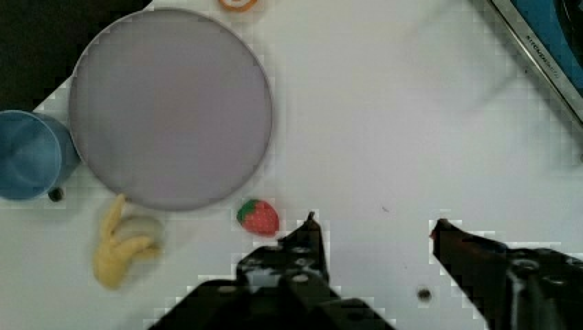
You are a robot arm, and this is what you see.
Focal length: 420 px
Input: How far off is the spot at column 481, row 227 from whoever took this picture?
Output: The spot at column 481, row 227 sits about 53.2 cm away.
